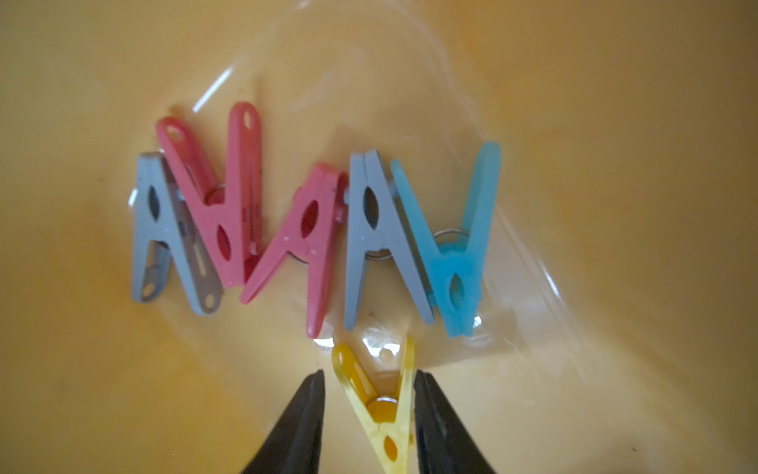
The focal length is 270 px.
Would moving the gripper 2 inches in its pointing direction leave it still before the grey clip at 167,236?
no
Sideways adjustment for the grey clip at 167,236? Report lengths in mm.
Around 75 millimetres to the left.
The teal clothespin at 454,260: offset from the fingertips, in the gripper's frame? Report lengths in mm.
It's 25 millimetres to the right, 45 millimetres up and 7 millimetres forward in the gripper's frame.
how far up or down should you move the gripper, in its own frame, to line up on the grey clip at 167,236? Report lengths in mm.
For the arm to point straight at the grey clip at 167,236, its up/down shift in the gripper frame is 45 millimetres up.
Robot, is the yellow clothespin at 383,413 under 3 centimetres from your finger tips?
yes
